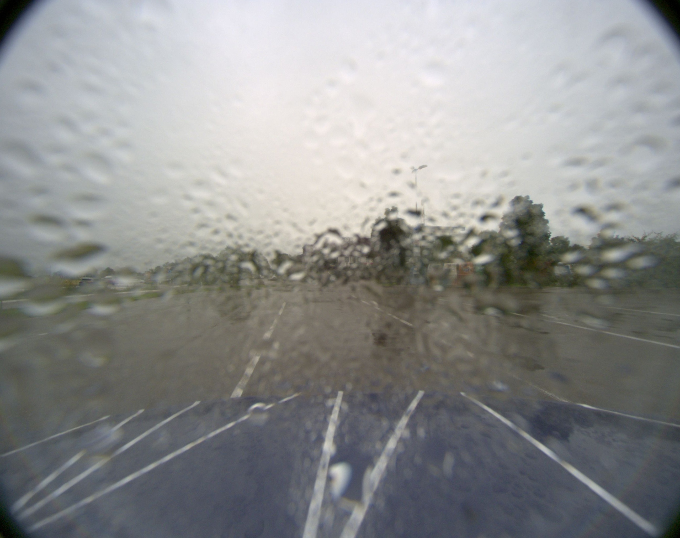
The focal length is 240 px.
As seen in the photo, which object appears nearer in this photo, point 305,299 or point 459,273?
point 305,299

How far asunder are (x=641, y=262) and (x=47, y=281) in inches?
2709

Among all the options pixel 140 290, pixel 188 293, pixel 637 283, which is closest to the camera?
pixel 637 283

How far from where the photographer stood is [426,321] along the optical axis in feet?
23.6

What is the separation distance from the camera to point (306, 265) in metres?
62.3

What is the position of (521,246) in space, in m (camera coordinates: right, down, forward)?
(13.76, -1.93, 18.19)

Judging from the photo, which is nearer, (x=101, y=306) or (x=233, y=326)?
(x=233, y=326)

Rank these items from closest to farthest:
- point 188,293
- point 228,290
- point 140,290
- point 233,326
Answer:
point 233,326 → point 188,293 → point 228,290 → point 140,290

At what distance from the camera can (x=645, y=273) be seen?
13.0 meters

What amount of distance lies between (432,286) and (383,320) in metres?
12.5

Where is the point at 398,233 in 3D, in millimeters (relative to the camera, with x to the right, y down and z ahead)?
(5418, -3595, 22441)

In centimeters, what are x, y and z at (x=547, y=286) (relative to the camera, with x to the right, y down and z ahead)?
(1399, 103, 1621)

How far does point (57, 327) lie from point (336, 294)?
11.7 metres

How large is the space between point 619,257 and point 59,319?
26.5m

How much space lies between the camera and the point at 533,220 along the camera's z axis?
17785 mm

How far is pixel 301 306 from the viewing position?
11.3 m

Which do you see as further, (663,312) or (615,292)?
(615,292)

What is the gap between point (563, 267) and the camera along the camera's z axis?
1551 cm

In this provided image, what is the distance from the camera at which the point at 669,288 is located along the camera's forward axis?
12.5 m

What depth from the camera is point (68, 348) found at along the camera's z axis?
211 inches

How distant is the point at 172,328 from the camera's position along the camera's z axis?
23.7ft

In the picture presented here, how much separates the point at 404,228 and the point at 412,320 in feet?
56.8

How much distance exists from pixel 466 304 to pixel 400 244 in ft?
40.4
